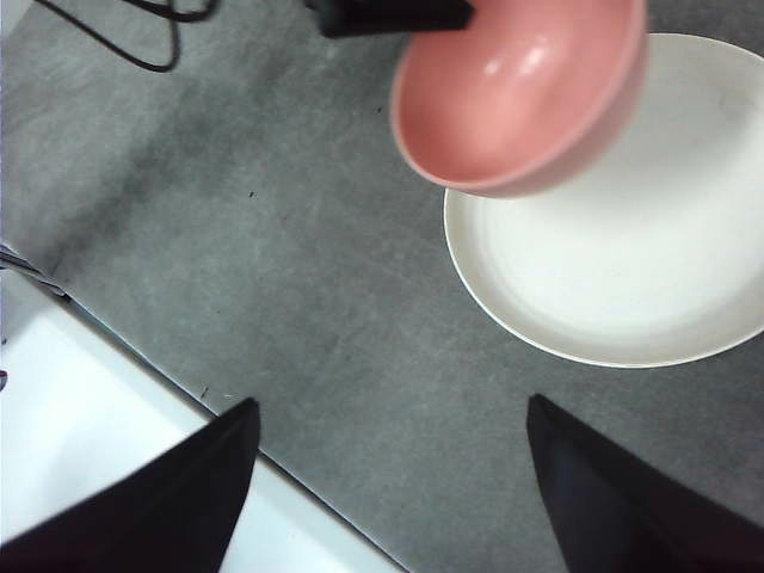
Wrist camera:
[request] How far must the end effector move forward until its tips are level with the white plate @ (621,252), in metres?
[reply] Roughly 0.186 metres.
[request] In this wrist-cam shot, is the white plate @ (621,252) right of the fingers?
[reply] yes
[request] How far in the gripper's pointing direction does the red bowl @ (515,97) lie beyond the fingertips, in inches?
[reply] 8.0 inches from the fingertips.
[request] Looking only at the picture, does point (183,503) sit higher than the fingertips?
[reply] No.
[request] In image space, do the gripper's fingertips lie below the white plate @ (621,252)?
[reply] Yes.
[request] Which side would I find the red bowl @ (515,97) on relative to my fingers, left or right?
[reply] Right, that's it.
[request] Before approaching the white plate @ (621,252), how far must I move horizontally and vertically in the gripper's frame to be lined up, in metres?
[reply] Shift 0.129 metres to the right and 0.021 metres down.
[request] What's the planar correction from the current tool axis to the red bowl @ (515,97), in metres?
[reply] The in-plane displacement from the gripper axis to the red bowl @ (515,97) amounts to 0.066 metres to the right and 0.061 metres up.
